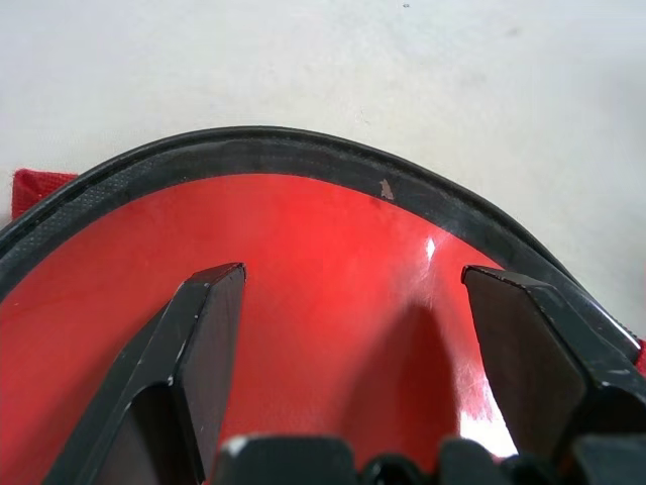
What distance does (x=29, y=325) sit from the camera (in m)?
0.099

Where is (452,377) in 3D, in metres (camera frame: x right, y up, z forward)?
(0.034, -0.035, 0.103)

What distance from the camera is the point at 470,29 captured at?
20.1 cm

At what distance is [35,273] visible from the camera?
105 millimetres

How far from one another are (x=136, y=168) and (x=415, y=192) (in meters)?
0.092

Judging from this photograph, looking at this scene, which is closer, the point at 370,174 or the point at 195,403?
the point at 195,403

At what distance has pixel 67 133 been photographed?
0.140m

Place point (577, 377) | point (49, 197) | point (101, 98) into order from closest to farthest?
point (577, 377) → point (49, 197) → point (101, 98)

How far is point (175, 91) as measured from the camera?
0.522 ft

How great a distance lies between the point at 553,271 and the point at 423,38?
135 millimetres

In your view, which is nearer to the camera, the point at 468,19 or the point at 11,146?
the point at 11,146

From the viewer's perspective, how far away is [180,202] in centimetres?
12.3

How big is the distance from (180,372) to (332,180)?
0.090 metres

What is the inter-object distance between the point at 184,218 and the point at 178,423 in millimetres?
72

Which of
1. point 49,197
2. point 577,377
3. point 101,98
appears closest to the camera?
point 577,377

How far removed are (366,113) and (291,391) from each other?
119mm

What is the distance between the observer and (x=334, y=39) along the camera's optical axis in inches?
7.37

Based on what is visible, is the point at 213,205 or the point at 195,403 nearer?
the point at 195,403

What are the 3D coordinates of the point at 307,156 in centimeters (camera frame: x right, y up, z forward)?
(-0.5, 3.1, 13.8)

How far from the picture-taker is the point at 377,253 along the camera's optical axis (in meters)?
0.123

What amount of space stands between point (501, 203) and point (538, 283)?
0.081 metres

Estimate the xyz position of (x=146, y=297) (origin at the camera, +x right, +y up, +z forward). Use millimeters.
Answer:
(-48, -14, 107)

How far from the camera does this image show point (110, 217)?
116 millimetres
